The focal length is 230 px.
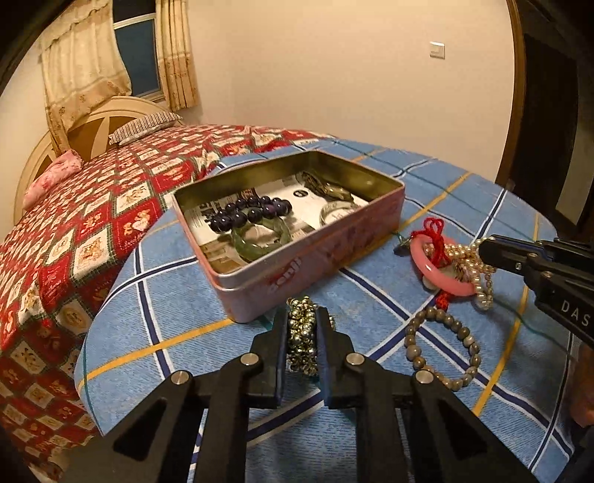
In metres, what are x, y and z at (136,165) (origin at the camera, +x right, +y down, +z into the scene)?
(-0.544, -0.304, 0.576)

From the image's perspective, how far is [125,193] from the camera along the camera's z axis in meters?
0.351

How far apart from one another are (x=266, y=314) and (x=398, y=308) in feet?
0.319

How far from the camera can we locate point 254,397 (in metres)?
0.061

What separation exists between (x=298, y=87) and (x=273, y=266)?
1.807 meters

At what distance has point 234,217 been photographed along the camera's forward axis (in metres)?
0.194

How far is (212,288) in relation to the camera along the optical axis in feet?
0.565

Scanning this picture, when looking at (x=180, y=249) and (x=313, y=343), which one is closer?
(x=313, y=343)

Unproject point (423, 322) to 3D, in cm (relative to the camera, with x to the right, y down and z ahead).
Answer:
(9.0, 4.8, 14.3)

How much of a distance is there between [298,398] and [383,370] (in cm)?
6.5

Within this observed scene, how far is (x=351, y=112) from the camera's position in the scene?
1264mm

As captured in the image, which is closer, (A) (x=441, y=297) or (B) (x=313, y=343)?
(B) (x=313, y=343)

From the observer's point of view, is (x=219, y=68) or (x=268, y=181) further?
(x=219, y=68)

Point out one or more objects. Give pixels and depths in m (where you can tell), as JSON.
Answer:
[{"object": "gold bead chain", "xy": [303, 334]}, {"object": "green bangle", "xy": [259, 242]}, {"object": "watch", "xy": [330, 189], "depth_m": 0.267}, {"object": "red patterned quilt", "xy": [92, 207]}, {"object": "dark purple bead bracelet", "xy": [252, 211]}, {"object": "grey bead bracelet", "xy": [441, 341]}]

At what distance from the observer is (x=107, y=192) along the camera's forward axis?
0.388 metres

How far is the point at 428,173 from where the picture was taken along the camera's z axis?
1.058ft

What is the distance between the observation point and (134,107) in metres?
1.280

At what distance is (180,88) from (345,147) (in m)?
2.088
